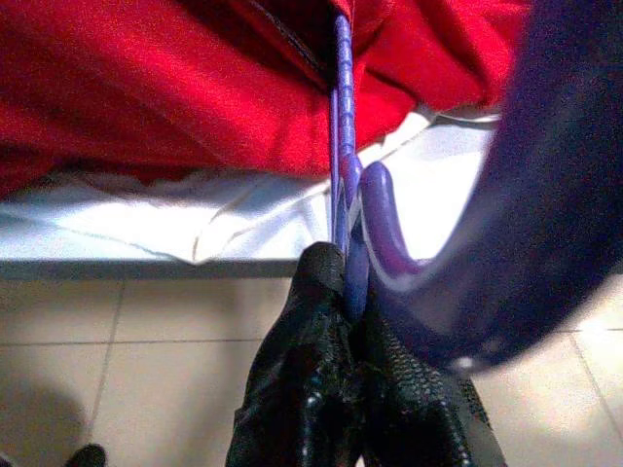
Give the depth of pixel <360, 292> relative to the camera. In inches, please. About 2.9in from the camera.
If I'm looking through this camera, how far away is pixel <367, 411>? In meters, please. Close to 0.061m.
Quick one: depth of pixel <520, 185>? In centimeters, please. 5.3cm, roughly.
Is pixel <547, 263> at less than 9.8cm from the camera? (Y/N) Y
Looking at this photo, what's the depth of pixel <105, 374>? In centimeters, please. That's 79.7cm.
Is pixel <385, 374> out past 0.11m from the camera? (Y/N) N
